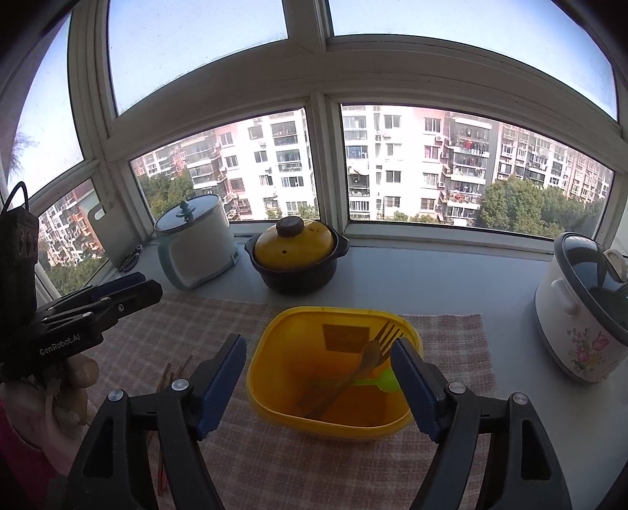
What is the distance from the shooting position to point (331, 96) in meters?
0.361

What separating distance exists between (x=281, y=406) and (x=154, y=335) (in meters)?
0.339

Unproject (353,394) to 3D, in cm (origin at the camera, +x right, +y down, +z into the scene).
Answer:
(4.9, 16.0, 28.9)

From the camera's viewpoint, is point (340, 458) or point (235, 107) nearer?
point (340, 458)

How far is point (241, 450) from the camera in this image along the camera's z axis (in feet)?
0.791

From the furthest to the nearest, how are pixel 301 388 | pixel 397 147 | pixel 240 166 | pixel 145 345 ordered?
1. pixel 240 166
2. pixel 397 147
3. pixel 145 345
4. pixel 301 388

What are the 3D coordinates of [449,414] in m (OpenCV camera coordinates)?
(0.045, 0.048, 0.063)

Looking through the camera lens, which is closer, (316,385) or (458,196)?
(316,385)

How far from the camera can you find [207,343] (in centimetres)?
38.2

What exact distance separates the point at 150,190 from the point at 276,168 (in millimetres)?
486

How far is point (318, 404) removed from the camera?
0.908 feet

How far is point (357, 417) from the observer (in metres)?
0.264

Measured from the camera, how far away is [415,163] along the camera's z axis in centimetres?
45.0

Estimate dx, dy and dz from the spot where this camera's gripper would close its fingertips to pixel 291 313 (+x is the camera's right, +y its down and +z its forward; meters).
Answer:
(-0.025, 0.004, 0.107)

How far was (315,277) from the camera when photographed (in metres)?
0.412

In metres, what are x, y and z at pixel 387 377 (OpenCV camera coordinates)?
(0.065, 0.095, 0.197)

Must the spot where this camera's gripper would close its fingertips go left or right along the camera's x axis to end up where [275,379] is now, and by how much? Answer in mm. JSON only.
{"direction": "left", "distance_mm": 43}

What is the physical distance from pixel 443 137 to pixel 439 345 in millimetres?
403

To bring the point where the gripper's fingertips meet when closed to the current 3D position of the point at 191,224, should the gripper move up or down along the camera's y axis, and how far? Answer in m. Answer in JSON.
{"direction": "up", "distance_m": 0.131}

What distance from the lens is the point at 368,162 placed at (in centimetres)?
47.4

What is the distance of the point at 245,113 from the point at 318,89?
0.169 metres

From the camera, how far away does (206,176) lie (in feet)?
1.896

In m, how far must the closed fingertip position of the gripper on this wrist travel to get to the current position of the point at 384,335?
0.121

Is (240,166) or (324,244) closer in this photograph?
(324,244)

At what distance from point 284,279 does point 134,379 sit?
0.351m

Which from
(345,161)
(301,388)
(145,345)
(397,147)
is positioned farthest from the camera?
(345,161)

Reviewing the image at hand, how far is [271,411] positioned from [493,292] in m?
0.452
